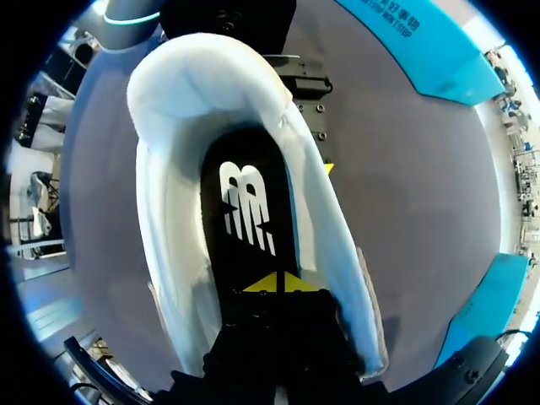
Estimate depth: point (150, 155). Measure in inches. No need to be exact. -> In this image, the depth of point (150, 155) is roughly 2 inches.
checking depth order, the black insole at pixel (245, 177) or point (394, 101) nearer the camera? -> When the black insole at pixel (245, 177) and point (394, 101) are compared by distance to the camera, the closer is the black insole at pixel (245, 177).
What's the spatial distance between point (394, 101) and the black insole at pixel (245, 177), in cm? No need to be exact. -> distance from point (394, 101) to the black insole at pixel (245, 177) is roughly 21 centimeters
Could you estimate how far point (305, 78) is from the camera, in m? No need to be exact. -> Relative to the camera, point (305, 78) sits at a depth of 0.09 meters.
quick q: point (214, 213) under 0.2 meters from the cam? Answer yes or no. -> Yes
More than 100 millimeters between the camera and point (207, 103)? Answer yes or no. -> No
